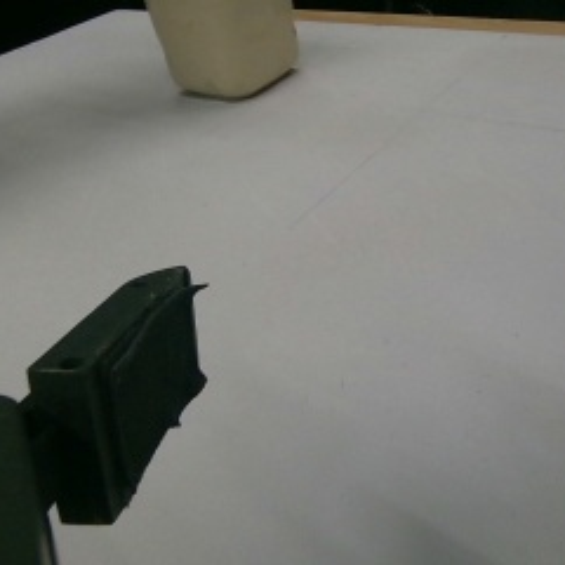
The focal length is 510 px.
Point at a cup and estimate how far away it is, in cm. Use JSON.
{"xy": [224, 48], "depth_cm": 33.6}
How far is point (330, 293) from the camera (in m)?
0.203
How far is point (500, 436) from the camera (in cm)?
14.9
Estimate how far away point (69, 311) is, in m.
0.216
